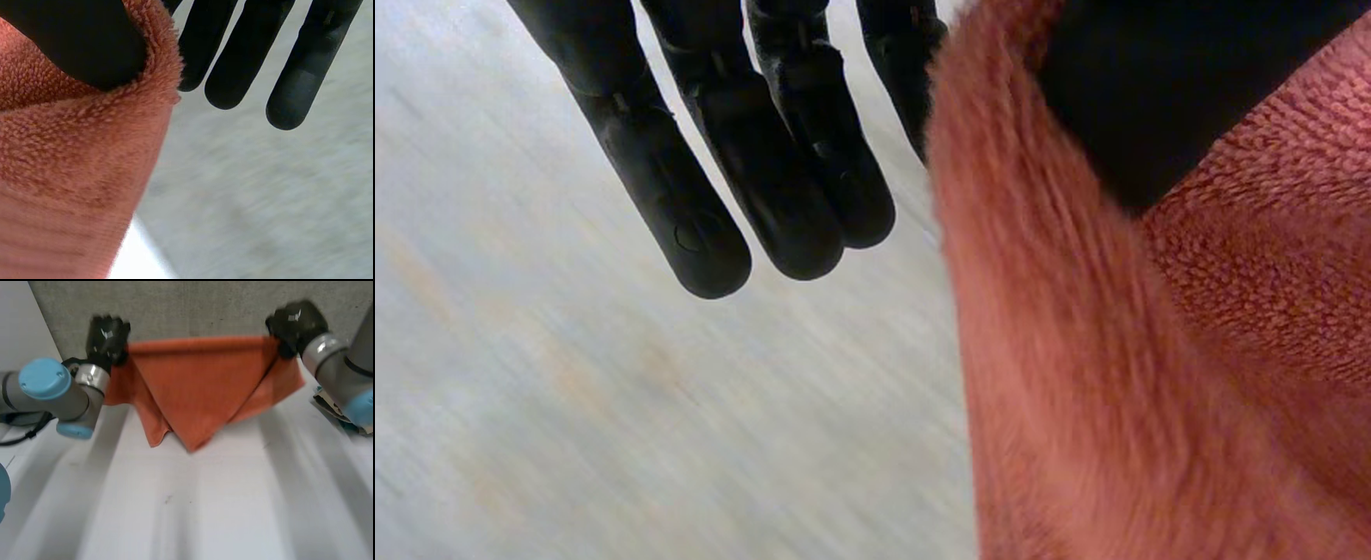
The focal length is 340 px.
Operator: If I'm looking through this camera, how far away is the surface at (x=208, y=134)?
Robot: 57 cm
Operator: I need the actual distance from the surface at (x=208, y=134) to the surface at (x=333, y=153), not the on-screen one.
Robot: 20 cm
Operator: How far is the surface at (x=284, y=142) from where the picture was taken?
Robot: 54 cm
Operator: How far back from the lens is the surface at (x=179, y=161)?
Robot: 59 cm
